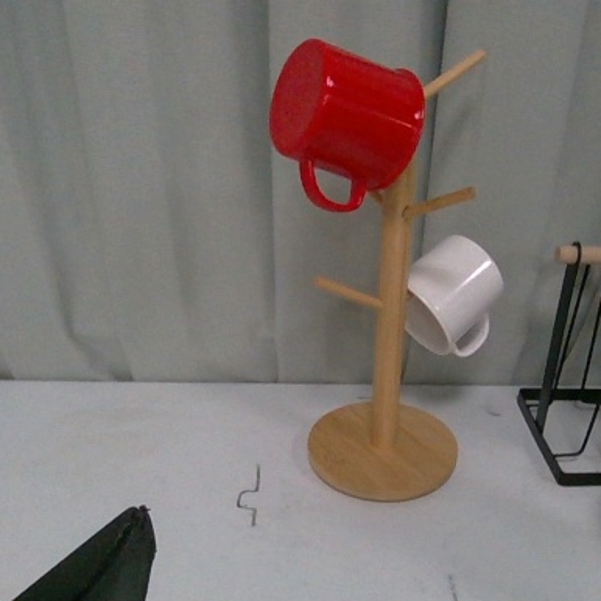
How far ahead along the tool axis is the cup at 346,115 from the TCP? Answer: 29.1 centimetres or so.
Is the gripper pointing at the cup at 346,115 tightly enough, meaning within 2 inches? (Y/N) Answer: Y
